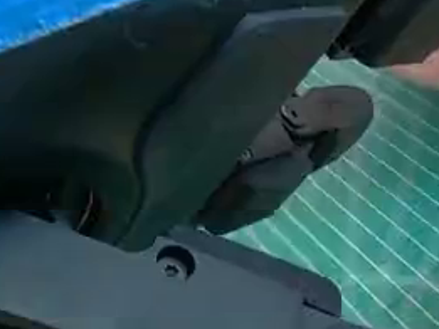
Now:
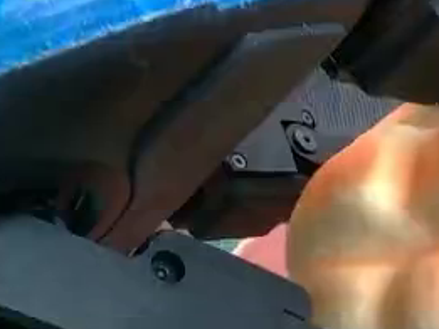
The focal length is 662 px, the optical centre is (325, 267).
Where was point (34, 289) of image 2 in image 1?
on the gripper
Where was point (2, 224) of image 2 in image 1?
on the gripper
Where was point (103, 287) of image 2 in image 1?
on the gripper
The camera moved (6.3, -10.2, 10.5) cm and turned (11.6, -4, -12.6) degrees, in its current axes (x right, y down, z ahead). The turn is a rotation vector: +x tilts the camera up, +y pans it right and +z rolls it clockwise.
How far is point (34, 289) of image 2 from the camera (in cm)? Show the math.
Match in image 1: it moves with the camera, so can't triangulate
Estimated depth: about 6.4 cm
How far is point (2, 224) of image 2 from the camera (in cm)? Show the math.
Match in image 1: it moves with the camera, so can't triangulate
Estimated depth: about 6.4 cm
